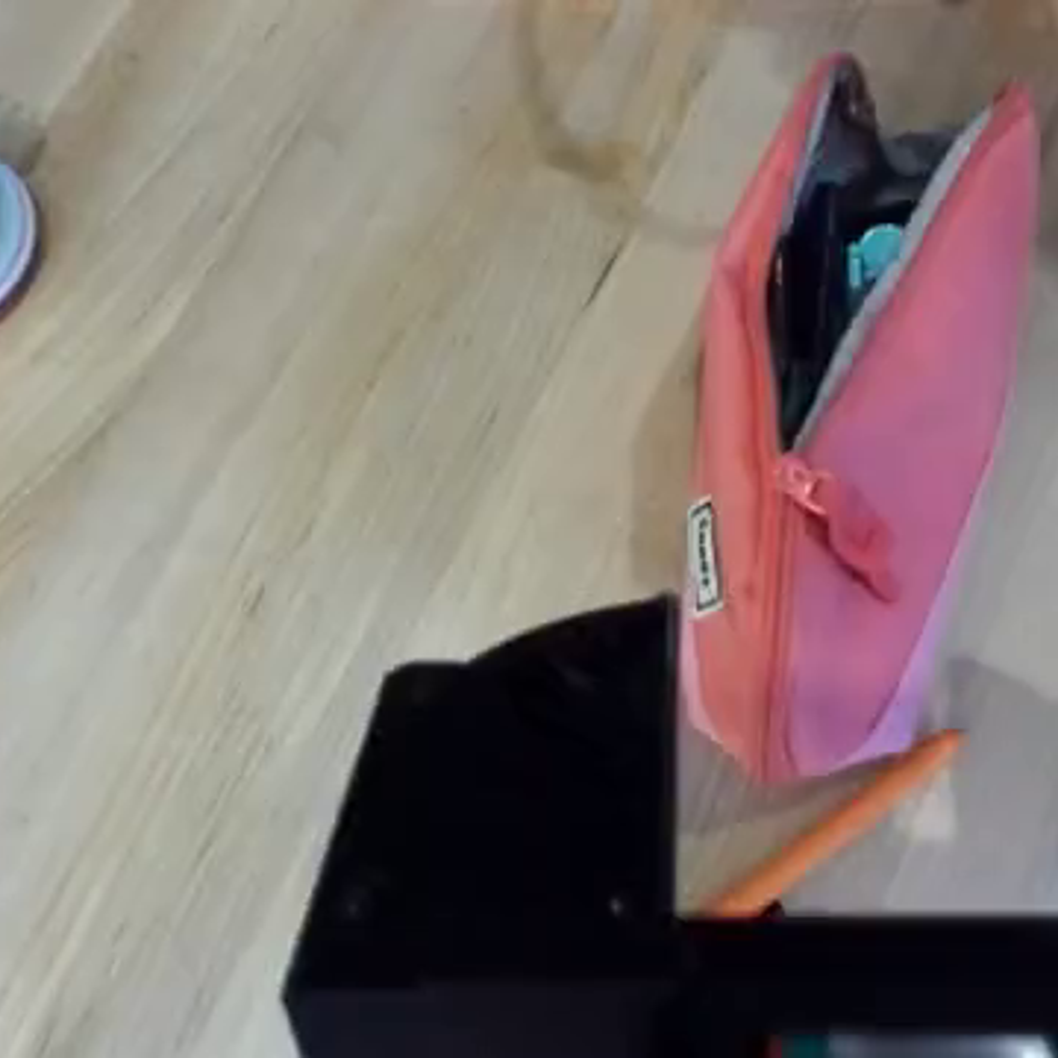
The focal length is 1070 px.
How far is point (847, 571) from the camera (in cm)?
30.8
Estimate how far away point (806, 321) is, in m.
0.36
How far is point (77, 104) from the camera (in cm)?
42.6
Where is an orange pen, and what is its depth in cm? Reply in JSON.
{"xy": [833, 830], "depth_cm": 35.2}
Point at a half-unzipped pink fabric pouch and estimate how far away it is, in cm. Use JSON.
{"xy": [880, 442], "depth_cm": 31.5}
